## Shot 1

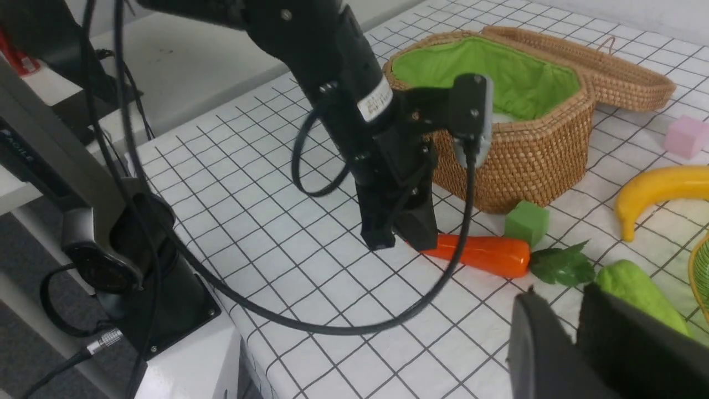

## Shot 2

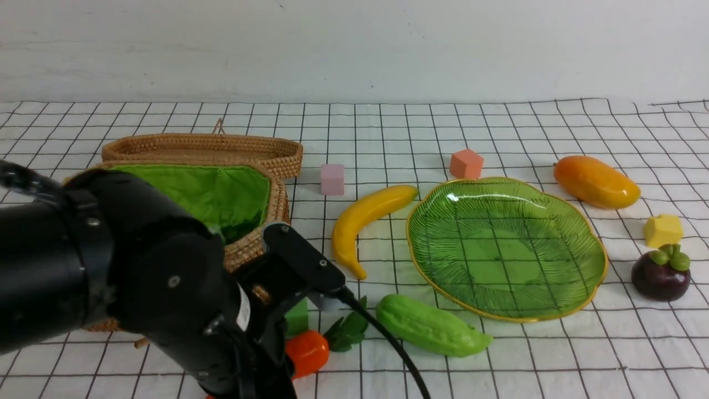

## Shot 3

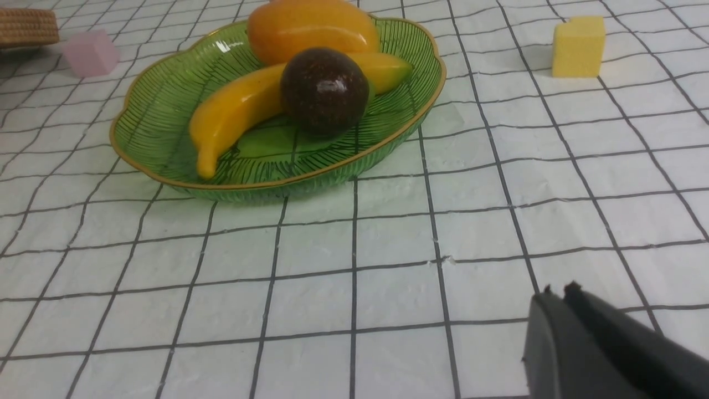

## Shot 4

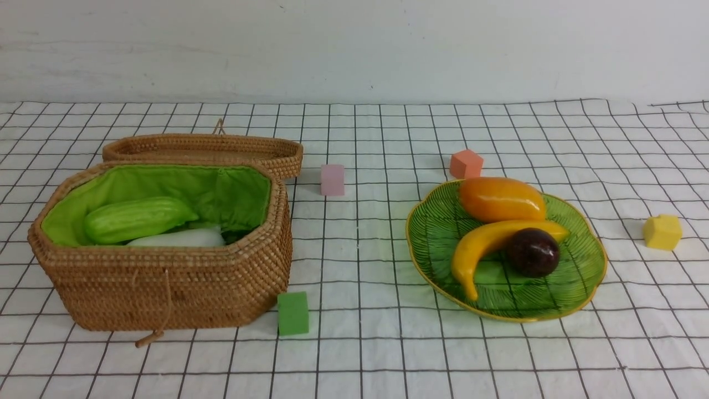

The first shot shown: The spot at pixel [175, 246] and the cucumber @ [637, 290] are 44.5 centimetres apart.
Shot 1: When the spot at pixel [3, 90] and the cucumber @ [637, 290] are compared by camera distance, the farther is the cucumber @ [637, 290].
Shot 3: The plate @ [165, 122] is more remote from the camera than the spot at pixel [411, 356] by 17.0 centimetres.
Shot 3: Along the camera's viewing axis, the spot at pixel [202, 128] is 35.5 centimetres out.
